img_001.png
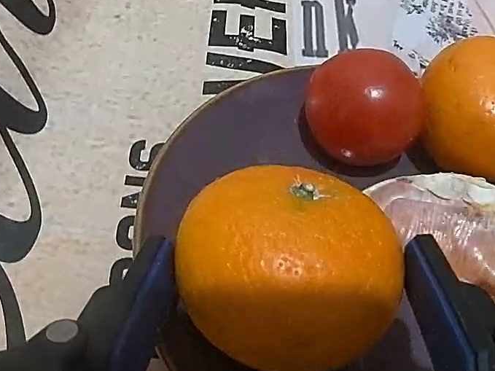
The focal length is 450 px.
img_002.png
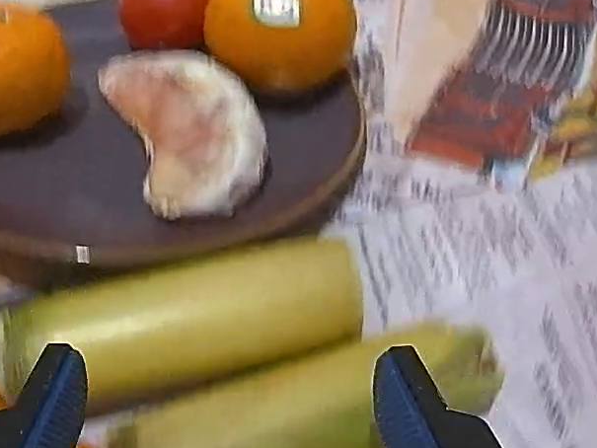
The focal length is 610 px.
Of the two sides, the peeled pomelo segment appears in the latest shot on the left.
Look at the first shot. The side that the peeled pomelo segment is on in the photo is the right.
